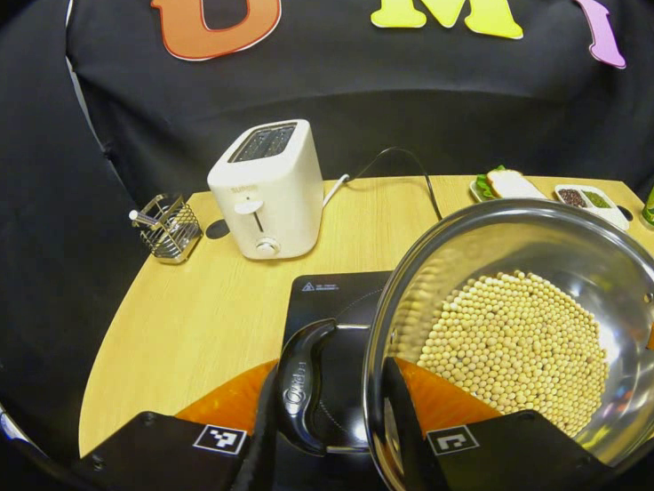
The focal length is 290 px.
Input: Find the white toaster and give the pixel.
Output: (x=269, y=187)
Input: Locate the black induction cooktop and estimate the distance from the camera (centimetres).
Output: (x=327, y=293), 30.2 cm
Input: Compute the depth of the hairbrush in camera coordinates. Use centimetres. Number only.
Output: No hairbrush in view
